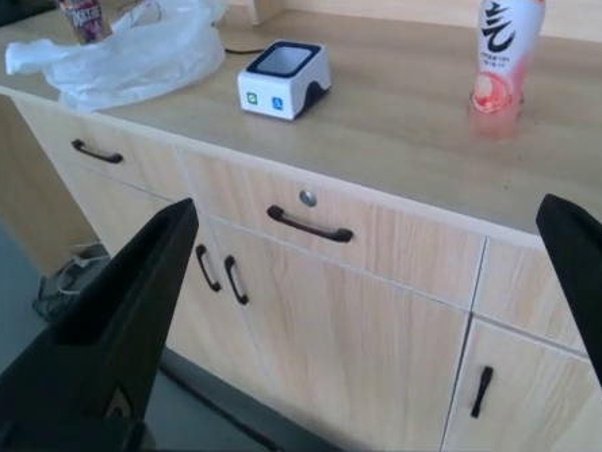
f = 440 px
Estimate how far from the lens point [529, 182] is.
46.9 centimeters
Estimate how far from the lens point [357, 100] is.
64.7 centimeters
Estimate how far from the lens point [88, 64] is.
69.4 centimeters
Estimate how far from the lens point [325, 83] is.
66.5 centimeters
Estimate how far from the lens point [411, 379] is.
71.9 centimeters
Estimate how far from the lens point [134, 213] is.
91.7 centimeters
